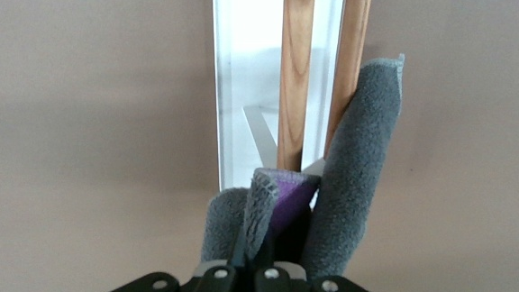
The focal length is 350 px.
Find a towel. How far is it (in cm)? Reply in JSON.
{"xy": [359, 160], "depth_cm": 20.5}
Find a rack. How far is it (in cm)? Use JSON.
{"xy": [247, 25], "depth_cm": 28.8}
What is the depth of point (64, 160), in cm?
31.4
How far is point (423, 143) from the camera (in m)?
0.385
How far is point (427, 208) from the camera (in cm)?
43.4
